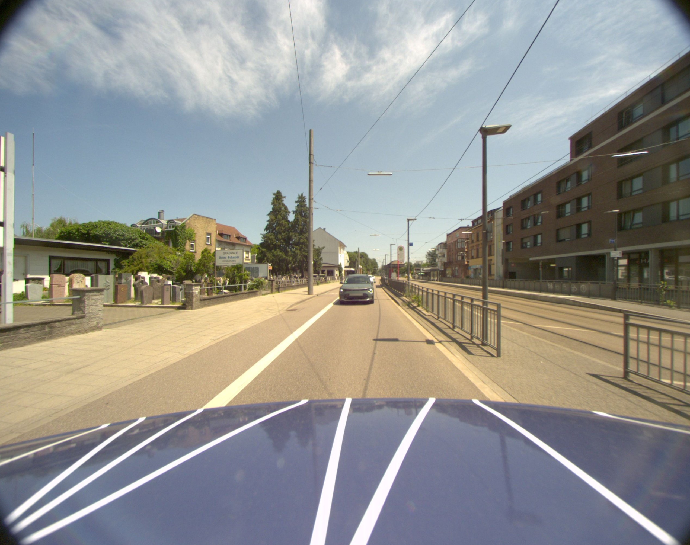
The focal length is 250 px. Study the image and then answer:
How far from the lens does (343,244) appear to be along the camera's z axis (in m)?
70.0

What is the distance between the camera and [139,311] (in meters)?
10.1

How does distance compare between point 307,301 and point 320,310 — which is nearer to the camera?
point 320,310

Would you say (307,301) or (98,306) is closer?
(98,306)

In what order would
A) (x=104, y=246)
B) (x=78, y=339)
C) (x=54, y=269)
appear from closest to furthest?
1. (x=78, y=339)
2. (x=54, y=269)
3. (x=104, y=246)

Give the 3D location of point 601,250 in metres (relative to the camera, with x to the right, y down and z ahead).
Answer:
(25.37, -2.20, 23.96)

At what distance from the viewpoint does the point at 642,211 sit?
20230mm

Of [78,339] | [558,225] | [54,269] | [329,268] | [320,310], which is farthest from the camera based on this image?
[329,268]

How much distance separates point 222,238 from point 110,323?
4554cm

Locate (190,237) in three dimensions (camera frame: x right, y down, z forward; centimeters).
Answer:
(-2644, -590, 4295)

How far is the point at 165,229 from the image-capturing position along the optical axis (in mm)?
42617

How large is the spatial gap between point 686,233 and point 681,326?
1685 cm

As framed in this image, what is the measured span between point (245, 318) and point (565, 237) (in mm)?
36322

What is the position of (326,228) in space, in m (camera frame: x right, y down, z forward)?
(-5.18, -12.23, 69.69)

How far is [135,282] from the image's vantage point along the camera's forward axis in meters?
12.3

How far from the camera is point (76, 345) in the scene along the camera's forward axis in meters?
5.64

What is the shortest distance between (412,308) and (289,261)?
32.8 meters

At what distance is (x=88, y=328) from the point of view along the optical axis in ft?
19.9

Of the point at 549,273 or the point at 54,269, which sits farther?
the point at 549,273

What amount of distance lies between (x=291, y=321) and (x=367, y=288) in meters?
5.45

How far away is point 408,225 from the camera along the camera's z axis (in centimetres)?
1446

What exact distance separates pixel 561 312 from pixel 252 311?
46.0 ft

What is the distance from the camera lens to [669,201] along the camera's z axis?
18269 millimetres
